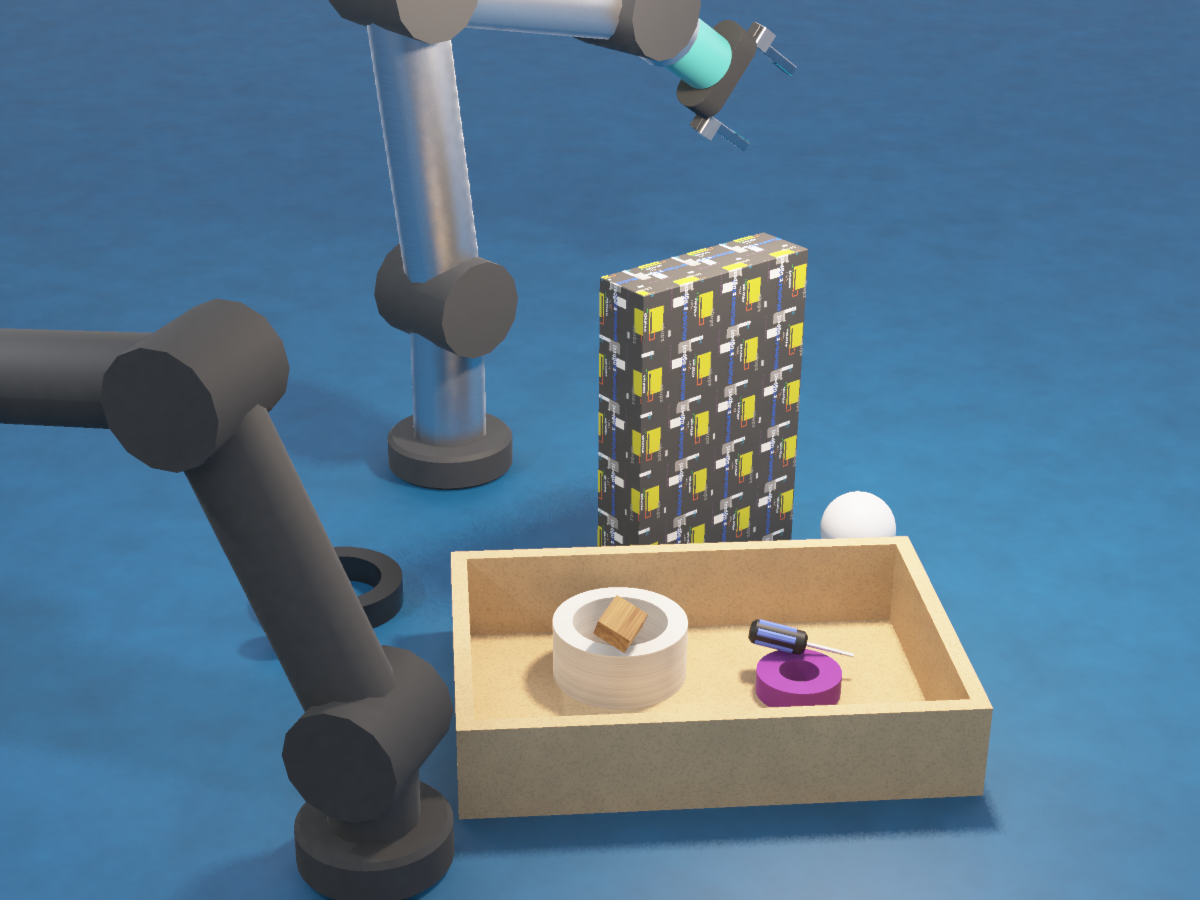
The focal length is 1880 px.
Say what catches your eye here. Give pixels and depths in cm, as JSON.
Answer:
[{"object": "box", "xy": [701, 395], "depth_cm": 158.0}]

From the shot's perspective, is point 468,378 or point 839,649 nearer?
point 839,649

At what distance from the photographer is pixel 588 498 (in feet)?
5.888

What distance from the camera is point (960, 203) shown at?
262.2 centimetres

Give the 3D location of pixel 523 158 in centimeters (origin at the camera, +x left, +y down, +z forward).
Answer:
(11.4, -43.3, 280.1)

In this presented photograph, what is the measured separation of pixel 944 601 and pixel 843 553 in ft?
0.407

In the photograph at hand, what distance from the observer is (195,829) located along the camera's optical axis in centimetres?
132.6

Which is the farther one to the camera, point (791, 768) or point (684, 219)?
point (684, 219)

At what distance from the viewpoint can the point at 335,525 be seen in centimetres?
174.1

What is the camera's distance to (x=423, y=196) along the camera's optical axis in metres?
1.694

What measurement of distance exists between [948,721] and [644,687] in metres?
0.244

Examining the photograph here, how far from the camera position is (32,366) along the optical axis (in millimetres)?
1192

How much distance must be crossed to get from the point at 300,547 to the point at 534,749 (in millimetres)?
242

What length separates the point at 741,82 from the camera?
321.4 cm

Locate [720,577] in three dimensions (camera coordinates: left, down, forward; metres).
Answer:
(-0.100, 0.105, 1.558)

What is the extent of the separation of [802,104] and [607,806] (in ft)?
6.414

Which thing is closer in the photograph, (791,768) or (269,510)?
(269,510)

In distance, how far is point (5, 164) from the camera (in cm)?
275.3
